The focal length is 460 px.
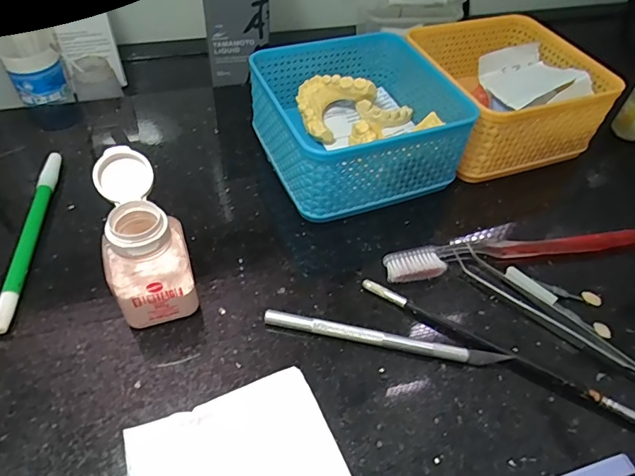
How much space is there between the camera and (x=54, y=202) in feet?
1.041

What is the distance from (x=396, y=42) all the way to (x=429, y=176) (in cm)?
11.9

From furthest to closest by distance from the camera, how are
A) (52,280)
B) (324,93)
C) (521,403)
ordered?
(324,93) > (52,280) > (521,403)

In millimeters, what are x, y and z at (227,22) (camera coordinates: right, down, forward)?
(-75, -181, 387)

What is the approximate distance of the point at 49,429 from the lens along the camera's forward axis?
22.3cm

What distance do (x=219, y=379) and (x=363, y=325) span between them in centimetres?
8.6

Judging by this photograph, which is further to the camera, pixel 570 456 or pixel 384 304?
pixel 384 304

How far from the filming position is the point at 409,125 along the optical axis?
1.264 ft

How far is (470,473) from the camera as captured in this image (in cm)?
22.2

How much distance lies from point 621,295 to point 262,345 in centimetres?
22.8

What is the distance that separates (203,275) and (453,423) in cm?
16.7

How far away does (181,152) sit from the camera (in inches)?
14.31

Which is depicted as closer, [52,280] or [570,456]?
[570,456]

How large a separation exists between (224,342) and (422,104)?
24.2cm

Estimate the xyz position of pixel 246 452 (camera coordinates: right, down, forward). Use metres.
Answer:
(-0.033, 0.101, 0.217)

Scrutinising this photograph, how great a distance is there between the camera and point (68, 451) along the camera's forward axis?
0.713 ft

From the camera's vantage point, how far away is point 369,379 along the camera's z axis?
25.2cm

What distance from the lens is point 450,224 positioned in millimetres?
336

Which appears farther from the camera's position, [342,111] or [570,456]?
[342,111]

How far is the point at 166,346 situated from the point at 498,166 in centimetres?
26.7

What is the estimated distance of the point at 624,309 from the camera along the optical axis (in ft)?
0.942

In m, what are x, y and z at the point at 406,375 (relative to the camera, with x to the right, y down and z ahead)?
(0.049, 0.076, 0.254)

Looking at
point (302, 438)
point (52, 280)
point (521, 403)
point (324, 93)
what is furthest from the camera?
point (324, 93)
